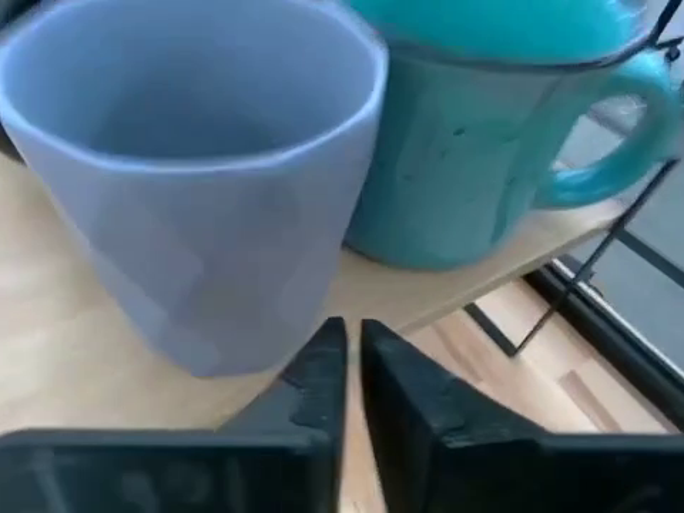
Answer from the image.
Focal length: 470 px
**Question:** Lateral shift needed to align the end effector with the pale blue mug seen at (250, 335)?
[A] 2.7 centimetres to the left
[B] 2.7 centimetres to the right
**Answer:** A

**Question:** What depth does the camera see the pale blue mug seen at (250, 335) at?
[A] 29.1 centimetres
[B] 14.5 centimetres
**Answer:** B

